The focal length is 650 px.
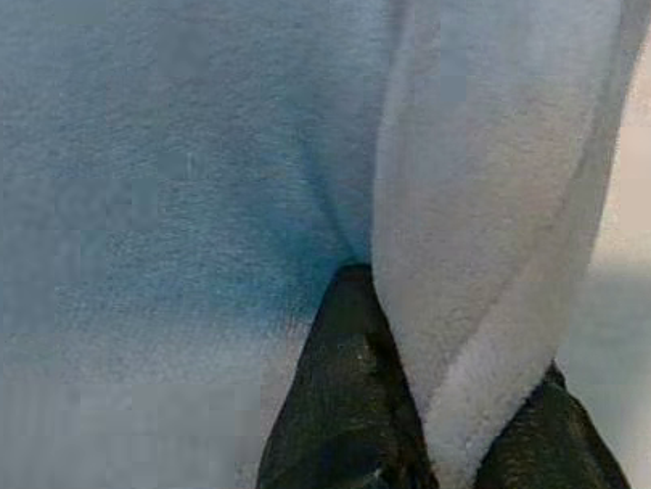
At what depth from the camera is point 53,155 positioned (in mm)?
95

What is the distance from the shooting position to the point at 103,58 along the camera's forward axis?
0.302 ft

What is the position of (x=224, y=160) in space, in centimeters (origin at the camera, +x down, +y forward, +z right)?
(-1.2, 9.1, -1.4)

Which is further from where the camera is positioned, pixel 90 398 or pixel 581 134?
pixel 90 398

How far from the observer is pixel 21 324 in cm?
9.9

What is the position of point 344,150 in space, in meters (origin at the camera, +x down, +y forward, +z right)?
(-0.012, 0.086, 0.002)

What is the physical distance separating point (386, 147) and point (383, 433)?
0.035 metres

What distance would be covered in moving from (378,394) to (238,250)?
39mm

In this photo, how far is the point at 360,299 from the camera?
75mm

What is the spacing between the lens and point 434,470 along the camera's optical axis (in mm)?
60

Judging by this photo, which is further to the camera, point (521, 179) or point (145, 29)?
point (145, 29)

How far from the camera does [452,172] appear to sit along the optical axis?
69mm

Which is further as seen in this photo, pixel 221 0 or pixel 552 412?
pixel 221 0

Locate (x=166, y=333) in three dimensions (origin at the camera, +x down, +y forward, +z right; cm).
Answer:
(1.3, 9.7, -2.3)

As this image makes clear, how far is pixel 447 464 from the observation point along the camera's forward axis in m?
0.060

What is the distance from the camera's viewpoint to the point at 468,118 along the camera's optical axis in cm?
7.0

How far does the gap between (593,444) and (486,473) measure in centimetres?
1.1

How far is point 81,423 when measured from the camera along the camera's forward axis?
0.098m

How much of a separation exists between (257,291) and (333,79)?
32 millimetres

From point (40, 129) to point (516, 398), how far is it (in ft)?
0.243

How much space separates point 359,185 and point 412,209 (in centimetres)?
1.6
